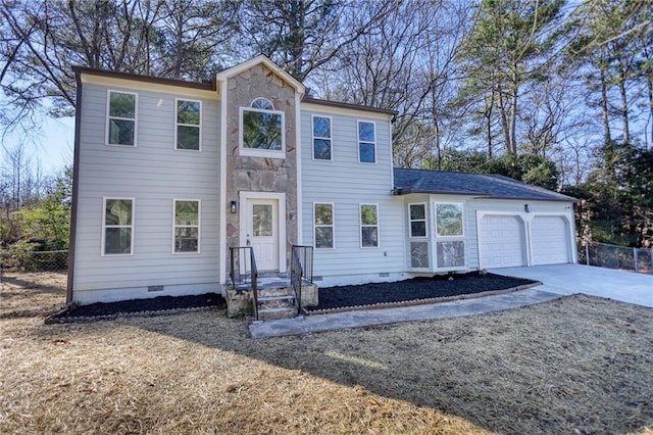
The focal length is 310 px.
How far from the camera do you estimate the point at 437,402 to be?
3215mm

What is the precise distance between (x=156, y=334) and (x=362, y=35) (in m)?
14.7

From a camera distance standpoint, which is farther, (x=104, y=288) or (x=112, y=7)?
(x=112, y=7)

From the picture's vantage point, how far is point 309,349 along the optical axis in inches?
184

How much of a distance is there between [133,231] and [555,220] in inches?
599

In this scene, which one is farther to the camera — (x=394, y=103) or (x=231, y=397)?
(x=394, y=103)

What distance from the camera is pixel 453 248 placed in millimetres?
9930

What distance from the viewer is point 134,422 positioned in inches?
112

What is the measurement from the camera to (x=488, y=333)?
17.8ft

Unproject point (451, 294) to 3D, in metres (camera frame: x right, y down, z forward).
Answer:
(3.25, 2.00, 8.12)

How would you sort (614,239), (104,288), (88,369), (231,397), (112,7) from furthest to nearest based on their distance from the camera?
(614,239)
(112,7)
(104,288)
(88,369)
(231,397)

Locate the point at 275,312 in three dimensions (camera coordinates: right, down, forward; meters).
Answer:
(-1.03, 1.94, 6.34)

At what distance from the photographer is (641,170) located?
606 inches

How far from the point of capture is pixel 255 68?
8312 millimetres

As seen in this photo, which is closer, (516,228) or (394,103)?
(516,228)

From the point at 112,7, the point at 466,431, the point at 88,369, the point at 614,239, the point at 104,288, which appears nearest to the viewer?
the point at 466,431

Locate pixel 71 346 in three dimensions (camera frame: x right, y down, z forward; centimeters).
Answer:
(-389, 197, 477)

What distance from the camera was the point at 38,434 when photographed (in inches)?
104

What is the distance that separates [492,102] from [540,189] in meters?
8.83

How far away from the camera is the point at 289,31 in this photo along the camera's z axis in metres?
13.4

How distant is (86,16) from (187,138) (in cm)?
772

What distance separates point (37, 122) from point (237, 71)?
9.87 meters

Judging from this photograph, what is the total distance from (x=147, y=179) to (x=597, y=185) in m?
20.1
